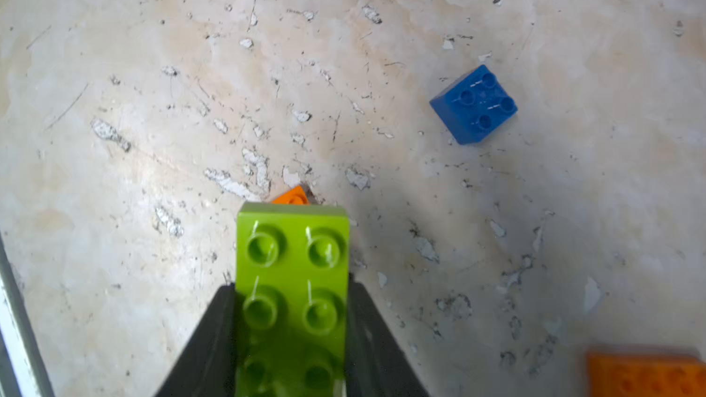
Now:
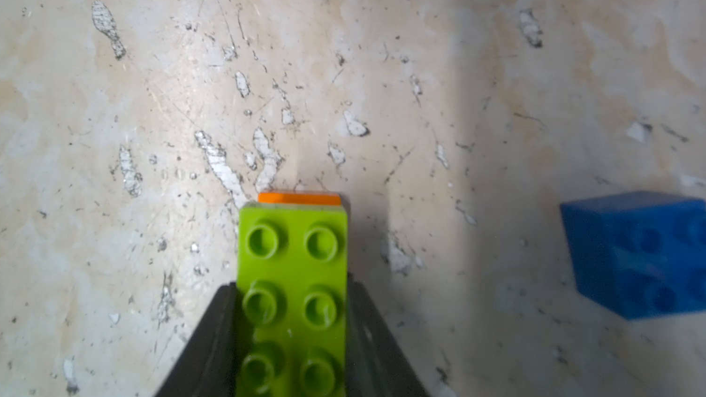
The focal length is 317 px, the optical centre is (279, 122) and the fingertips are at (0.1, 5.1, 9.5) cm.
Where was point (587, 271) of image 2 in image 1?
[455, 130]
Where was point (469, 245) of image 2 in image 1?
[395, 150]
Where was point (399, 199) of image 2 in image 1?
[346, 145]
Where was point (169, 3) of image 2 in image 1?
[148, 98]
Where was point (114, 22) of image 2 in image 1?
[113, 128]
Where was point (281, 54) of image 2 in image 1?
[237, 95]
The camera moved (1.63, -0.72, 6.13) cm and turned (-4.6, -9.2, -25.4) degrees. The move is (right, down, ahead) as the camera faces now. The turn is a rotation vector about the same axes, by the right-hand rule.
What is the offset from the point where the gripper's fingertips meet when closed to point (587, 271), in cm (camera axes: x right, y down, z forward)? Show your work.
Same point in image 1: (455, 130)
Lens distortion: small
With the camera's turn undone = (455, 130) rotated by (4.6, 9.2, 25.4) degrees = (507, 199)
Shift in x = 507 - 587 = -80 px
Pixels from centre = 507 - 279 = 228 px
Depth = (focal length × move right - pixels from centre × move ahead) / shift = (317 × 1.63 - 228 × 6.13) / (-80) = (516.71 - 1397.64) / (-80) = -880.93 / (-80) = 11.0 cm
Right of the camera ≈ 10.7 cm
Down from the camera ≈ 4.9 cm
From the fingertips = (right, down, depth) - fingertips = (10.7, 4.9, 11.0) - (0.1, 5.1, 9.5) = (10.6, -0.2, 1.5) cm
Between the fingers? no
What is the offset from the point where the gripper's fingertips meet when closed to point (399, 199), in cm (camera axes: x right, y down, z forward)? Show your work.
Same point in image 1: (346, 145)
Lens distortion: small, but non-square pixels can throw off triangulation
Estimated depth ≈ 12.5 cm
Right of the camera ≈ 4.7 cm
Down from the camera ≈ 2.8 cm
From the fingertips = (right, down, depth) - fingertips = (4.7, 2.8, 12.5) - (0.1, 5.1, 9.5) = (4.6, -2.3, 3.0) cm
Between the fingers? no
